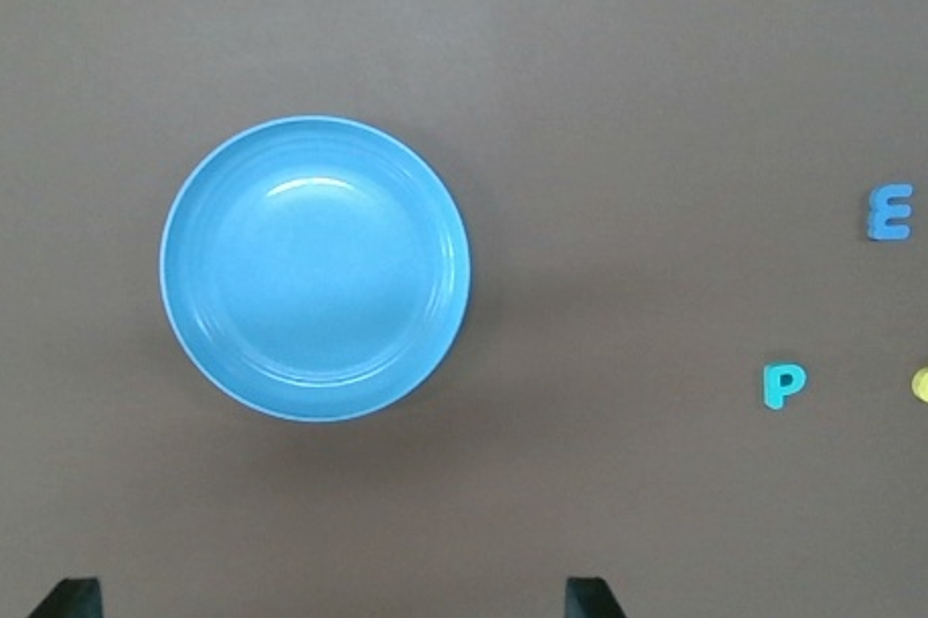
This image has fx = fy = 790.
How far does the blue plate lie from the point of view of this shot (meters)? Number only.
0.518

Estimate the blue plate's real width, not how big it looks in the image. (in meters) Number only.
0.198

